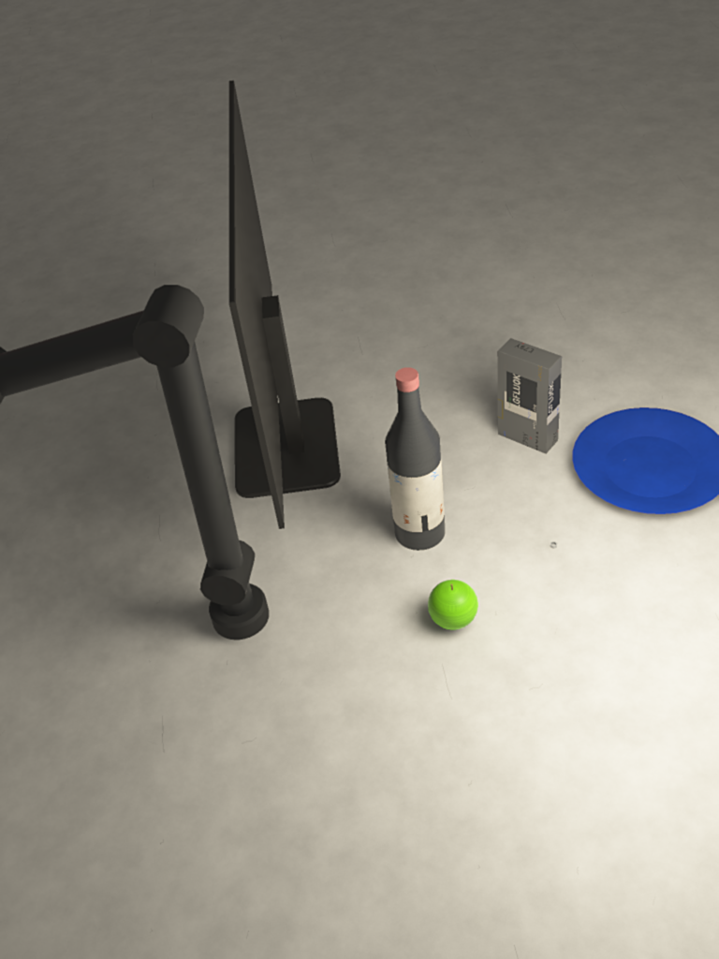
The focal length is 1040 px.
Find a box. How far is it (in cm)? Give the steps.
Position in the image: (528, 394)
Endpoints: (498, 394), (559, 397)
Size in pixels = √((559 − 498)² + (397 − 394)²) = 61 px
Actual size ≈ 9.6 cm
Depth = focal length × actual size / size in pixels = 1040 × 9.6 / 61 = 163.7 cm
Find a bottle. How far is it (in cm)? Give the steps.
Position in the image: (415, 469)
Endpoints: (387, 460), (440, 456)
Size in pixels = √((440 − 387)² + (460 − 456)²) = 53 px
Actual size ≈ 7.3 cm
Depth = focal length × actual size / size in pixels = 1040 × 7.3 / 53 = 143.2 cm
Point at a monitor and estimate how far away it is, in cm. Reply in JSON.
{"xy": [268, 361], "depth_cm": 153.9}
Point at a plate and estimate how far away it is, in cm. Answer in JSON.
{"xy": [649, 460], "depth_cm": 162.4}
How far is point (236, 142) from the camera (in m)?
1.49
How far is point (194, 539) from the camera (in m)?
1.60
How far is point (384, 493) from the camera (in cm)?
163.5
